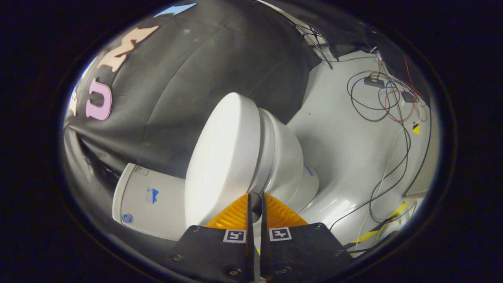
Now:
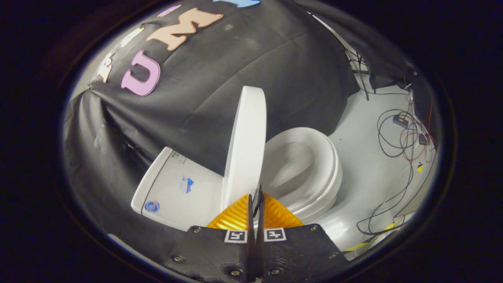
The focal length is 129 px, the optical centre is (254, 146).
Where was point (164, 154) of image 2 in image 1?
[127, 170]
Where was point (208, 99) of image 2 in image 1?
[157, 106]
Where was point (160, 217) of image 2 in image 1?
[136, 227]
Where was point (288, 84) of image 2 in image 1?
[230, 69]
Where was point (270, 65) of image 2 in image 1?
[206, 56]
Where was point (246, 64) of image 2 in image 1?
[182, 62]
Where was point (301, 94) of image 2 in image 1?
[248, 76]
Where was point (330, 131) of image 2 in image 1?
[296, 108]
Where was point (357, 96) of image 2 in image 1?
[319, 68]
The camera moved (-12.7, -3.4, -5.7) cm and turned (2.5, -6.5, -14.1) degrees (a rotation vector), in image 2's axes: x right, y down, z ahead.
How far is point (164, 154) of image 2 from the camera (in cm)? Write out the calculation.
In image 1: (127, 170)
Lens distortion: too large to triangulate
Depth ≈ 43.3 cm
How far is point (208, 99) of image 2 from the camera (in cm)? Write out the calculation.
In image 1: (157, 106)
Lens distortion: too large to triangulate
Depth ≈ 59.6 cm
